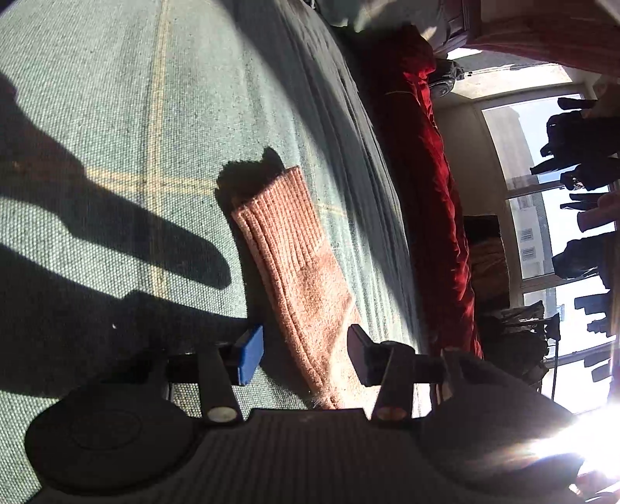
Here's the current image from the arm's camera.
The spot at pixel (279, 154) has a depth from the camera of eighteen centimetres.
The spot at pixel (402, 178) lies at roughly sixty-four centimetres from the camera.
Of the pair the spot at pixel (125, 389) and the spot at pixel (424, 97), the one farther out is the spot at pixel (424, 97).
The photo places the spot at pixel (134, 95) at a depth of nine centimetres.
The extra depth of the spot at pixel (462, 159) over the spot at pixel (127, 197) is one hundred eighty-seven centimetres.
